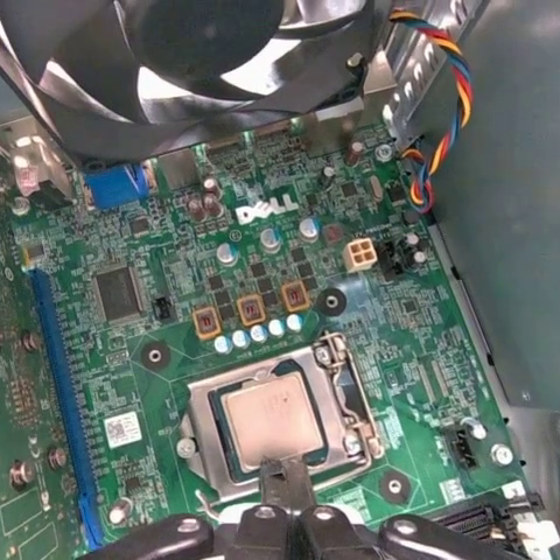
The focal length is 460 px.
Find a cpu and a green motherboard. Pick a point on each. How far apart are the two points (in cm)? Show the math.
Cpu: pixel (274, 424), depth ≈ 17.4 cm
Green motherboard: pixel (172, 316), depth ≈ 18.7 cm
Gap across the image ≈ 5.7 cm
Depth gap = 18.7 − 17.4 = 1.3 cm
Distance = √(gap across the image² + depth gap²) = √(5.7² + 1.3²) = 5.8 cm
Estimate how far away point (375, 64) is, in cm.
17.9
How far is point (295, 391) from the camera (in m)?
0.177
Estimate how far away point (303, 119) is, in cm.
18.7
